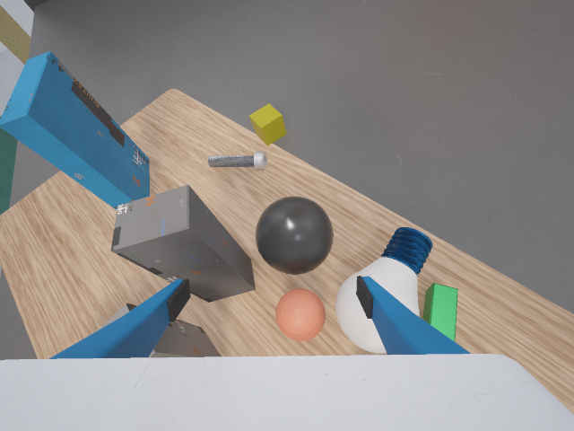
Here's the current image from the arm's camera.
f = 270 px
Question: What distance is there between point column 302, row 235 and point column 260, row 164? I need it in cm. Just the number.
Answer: 11.4

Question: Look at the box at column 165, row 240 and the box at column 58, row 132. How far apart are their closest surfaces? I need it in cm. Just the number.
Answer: 9.6

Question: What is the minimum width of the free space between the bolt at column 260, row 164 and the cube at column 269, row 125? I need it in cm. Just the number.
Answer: 1.9

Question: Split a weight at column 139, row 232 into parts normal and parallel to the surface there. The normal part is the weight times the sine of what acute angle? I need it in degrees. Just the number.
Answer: 90

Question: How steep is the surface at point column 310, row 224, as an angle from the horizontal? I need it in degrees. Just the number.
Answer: 34

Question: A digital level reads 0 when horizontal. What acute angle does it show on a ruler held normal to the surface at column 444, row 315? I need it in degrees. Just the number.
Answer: 90

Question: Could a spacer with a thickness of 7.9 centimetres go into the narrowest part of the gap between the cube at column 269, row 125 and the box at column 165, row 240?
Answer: yes

